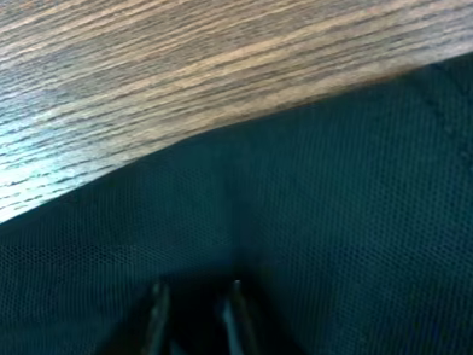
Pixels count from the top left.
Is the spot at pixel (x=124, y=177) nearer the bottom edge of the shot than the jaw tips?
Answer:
no
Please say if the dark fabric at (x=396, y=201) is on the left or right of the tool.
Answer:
right
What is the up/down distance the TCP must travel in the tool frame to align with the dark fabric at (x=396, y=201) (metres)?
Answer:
0.028 up
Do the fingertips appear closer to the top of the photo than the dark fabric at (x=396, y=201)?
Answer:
no
